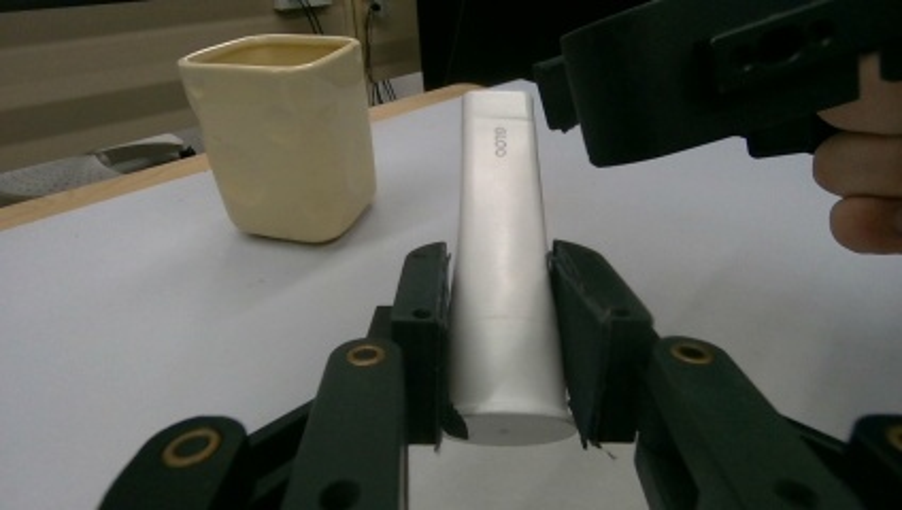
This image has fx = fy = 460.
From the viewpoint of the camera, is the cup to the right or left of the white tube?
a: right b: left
b

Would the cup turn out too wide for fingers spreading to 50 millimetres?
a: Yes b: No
a

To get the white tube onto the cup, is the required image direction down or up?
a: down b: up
b

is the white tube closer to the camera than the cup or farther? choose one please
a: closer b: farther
a

